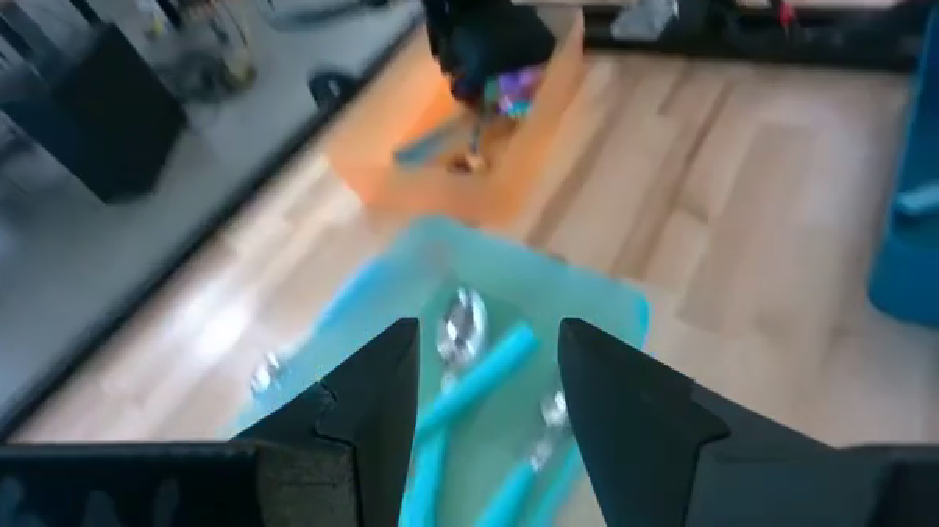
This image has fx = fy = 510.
Relative to my gripper, is the green tray at pixel 395,262 on the left or the right? -> left
How much distance separates the camera from the green tray at pixel 395,262 in meters? Leave out the unit. -> 0.403
